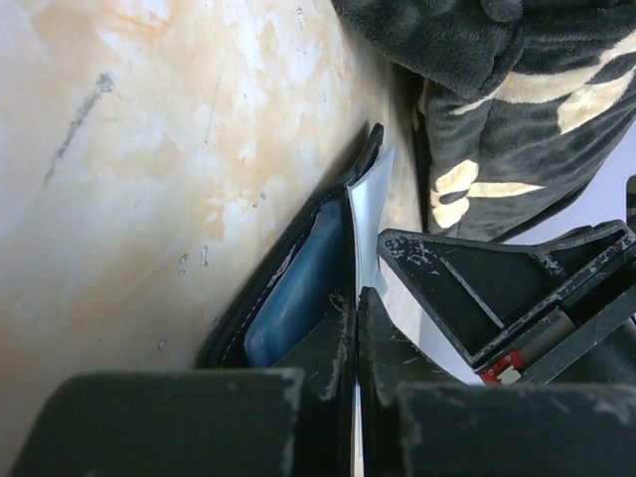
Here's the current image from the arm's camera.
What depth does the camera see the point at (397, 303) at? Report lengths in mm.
376mm
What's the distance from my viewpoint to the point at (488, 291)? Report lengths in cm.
20.4cm
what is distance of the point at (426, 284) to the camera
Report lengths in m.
0.212m
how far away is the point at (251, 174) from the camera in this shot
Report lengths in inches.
4.2in
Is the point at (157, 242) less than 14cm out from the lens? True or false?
true
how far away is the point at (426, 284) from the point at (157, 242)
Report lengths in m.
0.160m
